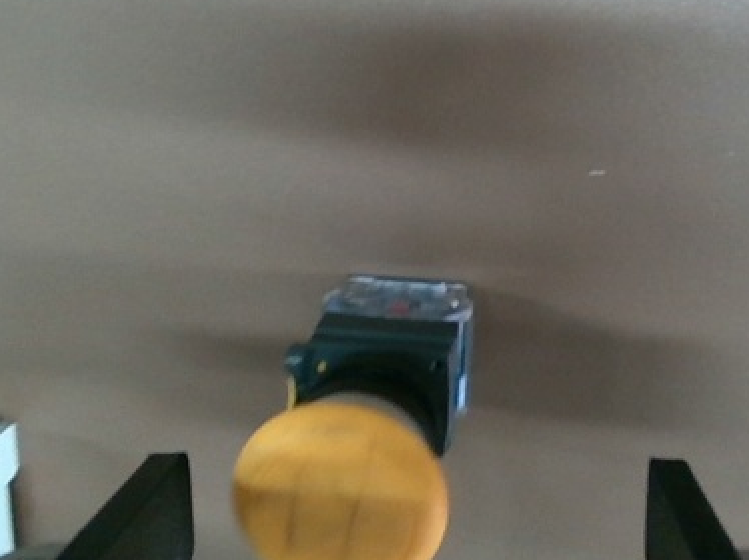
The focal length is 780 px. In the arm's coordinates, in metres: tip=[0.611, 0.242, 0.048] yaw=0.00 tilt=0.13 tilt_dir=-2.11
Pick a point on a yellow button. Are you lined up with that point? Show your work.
Yellow button: pixel (341, 495)
Going straight down, the gripper lands at: (426, 478)
Offset right in the picture: about -0.011 m
Offset up in the picture: about 0.014 m (measured in the arm's xy plane; from this camera angle, the point appears below the landing spot)
Picture right, in the arm's axes = (cos(yaw), sin(yaw)) = (cos(0.00), sin(0.00)) = (1.000, 0.000)
Picture up, in the arm's axes = (-sin(yaw), cos(yaw)) = (0.000, 1.000)
Move = offset right * picture right + offset up * picture up = -0.011 * (1.000, 0.000) + 0.014 * (0.000, 1.000) = (-0.011, 0.014) m
New position = tip + move = (0.611, 0.242) + (-0.011, 0.014) = (0.600, 0.256) m
Distance to move = sqrt((-0.011)^2 + 0.014^2) = 0.018 m
Lined up (within 0.02 m)? 0.018 < 0.02, so yes
